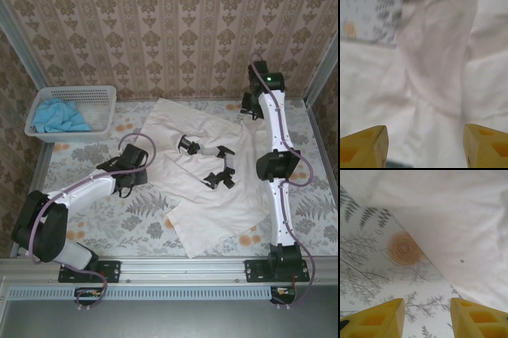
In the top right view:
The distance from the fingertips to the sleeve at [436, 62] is 12.9 cm.
